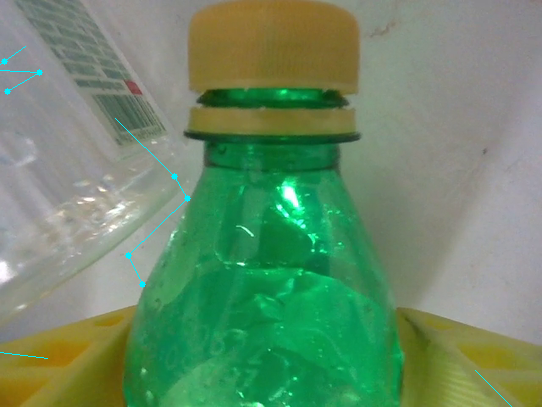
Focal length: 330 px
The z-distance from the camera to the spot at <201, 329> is 5.9 cm.
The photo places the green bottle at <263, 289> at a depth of 6.1 cm.
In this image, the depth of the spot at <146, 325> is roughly 6.5 cm.
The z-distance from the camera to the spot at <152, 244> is 10.1 cm.
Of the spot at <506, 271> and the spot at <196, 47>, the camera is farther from the spot at <506, 271>.
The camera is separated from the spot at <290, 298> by 6.2 cm.
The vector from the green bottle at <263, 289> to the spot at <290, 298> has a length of 0.5 cm.
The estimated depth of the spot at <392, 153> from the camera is 9.3 cm.
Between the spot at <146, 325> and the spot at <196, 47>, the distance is 5.5 cm.
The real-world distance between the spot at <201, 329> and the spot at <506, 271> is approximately 9.7 cm.
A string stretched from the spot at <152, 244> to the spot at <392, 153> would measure 7.6 cm.
